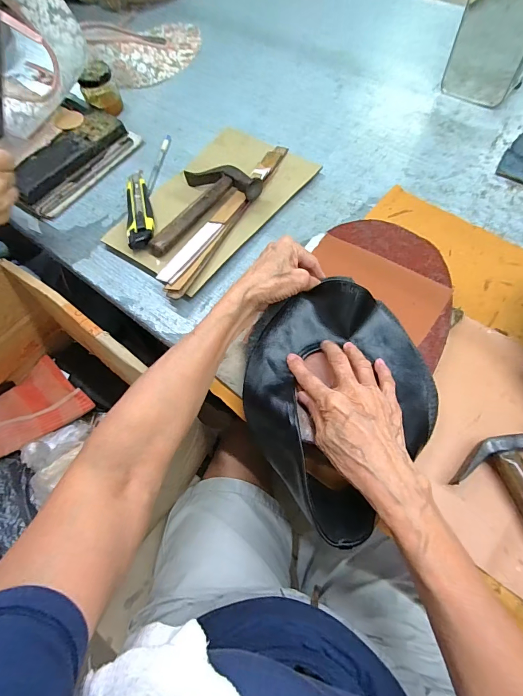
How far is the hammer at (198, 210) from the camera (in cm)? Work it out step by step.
Edges: (148, 248), (262, 180)
Actual span across the line of sight ≈ 19.2 cm
Span in pixels = √((262 − 148)² + (248 − 180)²) = 133 px
Focal length ≈ 350 px
Distance from the camera = focal length × actual span / span in pixels = 350 × 19.2 / 133 = 50.5 cm
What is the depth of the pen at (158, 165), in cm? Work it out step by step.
Edges: (169, 135), (148, 192)
Actual span across the line of sight ≈ 10.1 cm
Span in pixels = √((169 − 148)² + (192 − 135)²) = 61 px
Distance from the camera = focal length × actual span / span in pixels = 350 × 10.1 / 61 = 58.0 cm
